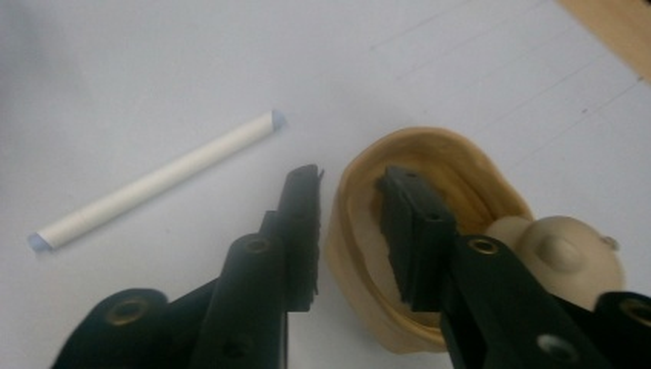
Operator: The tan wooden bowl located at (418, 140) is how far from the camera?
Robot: 12.7 cm.
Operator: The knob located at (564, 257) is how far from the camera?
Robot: 7.2 cm.
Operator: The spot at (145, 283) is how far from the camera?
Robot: 17.1 cm.
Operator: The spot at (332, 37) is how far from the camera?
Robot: 23.2 cm.
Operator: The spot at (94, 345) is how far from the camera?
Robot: 5.3 cm.
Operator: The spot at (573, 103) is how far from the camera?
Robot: 22.4 cm.
